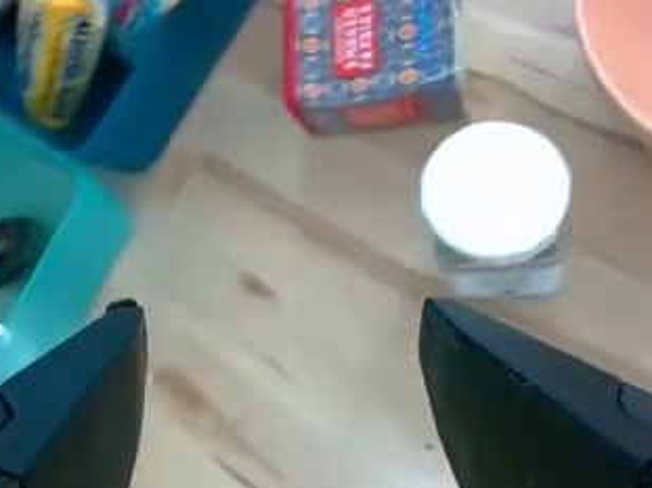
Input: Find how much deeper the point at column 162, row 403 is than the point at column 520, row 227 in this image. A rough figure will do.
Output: approx. 13 centimeters
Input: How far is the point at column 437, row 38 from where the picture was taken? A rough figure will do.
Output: approx. 31 centimeters
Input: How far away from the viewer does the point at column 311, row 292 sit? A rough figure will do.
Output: approx. 34 centimeters
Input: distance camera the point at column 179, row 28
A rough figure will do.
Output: approx. 33 centimeters
